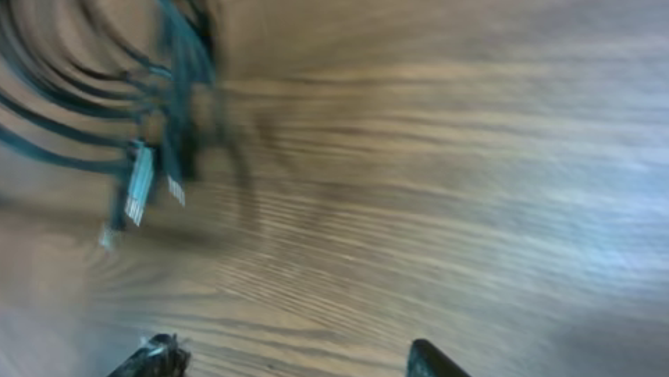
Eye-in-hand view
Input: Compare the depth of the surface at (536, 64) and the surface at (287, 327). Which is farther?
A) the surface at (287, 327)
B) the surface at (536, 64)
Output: A
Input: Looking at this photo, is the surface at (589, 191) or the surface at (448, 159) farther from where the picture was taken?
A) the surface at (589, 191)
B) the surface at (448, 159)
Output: B
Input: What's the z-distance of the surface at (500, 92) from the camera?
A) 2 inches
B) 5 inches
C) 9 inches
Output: C
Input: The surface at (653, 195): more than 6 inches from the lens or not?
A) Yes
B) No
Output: A
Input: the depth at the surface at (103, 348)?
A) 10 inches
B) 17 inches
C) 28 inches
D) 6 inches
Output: B
